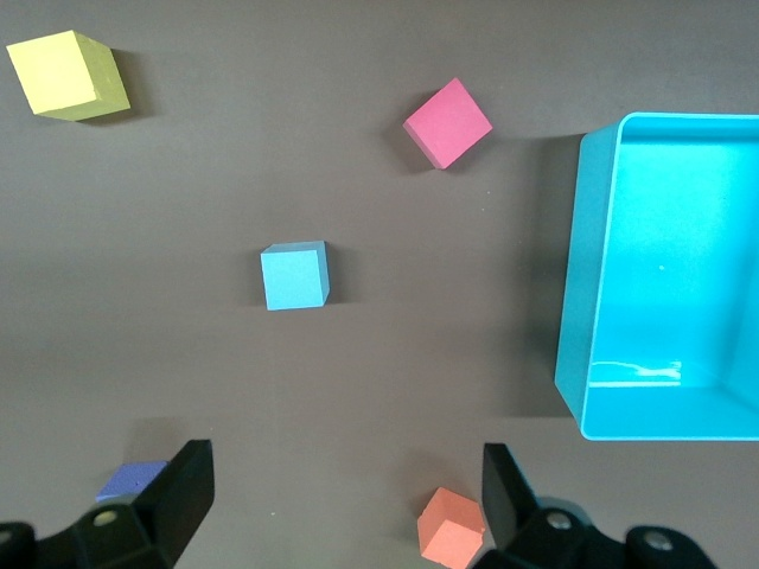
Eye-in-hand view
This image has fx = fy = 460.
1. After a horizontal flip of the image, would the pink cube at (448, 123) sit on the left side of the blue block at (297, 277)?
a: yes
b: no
a
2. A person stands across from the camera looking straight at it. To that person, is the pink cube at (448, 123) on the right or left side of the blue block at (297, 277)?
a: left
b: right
a
